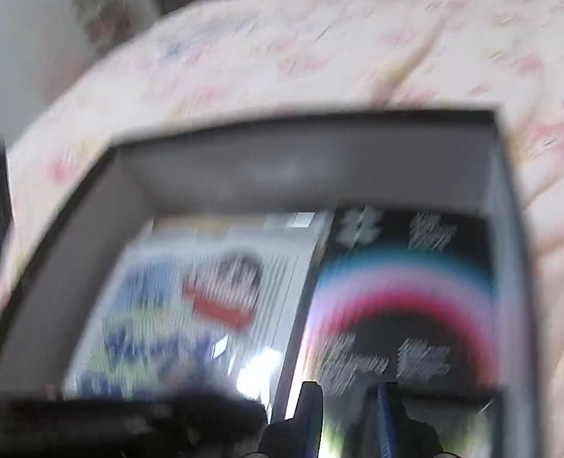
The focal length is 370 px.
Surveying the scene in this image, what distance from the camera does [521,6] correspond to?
547mm

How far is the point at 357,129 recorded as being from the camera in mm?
224

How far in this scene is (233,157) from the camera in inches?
10.56

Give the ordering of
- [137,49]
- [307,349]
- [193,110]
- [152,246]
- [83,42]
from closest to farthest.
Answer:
[307,349] < [152,246] < [193,110] < [137,49] < [83,42]

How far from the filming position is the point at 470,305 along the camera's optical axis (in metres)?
0.17

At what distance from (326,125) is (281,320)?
0.12 meters

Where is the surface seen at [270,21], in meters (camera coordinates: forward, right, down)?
(0.763, -0.048, -0.484)

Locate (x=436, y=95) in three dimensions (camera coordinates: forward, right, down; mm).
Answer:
(371, 164, -156)

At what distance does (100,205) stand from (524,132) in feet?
1.27

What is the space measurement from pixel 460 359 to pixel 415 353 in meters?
0.02

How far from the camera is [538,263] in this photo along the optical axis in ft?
0.67

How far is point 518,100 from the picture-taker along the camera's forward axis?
33.3 cm

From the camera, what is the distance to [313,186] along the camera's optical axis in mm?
267

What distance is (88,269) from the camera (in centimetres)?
26.7

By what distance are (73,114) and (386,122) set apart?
2.224 ft

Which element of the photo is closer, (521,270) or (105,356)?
(521,270)

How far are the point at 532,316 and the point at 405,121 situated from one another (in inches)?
5.60

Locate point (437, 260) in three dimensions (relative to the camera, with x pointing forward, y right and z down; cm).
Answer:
(19.8, 8.8, 1.6)

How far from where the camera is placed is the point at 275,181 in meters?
0.28

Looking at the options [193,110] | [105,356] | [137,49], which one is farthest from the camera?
[137,49]

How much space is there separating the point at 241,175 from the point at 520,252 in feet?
0.67

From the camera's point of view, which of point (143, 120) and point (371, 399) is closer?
point (371, 399)

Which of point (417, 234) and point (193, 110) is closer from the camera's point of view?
point (417, 234)
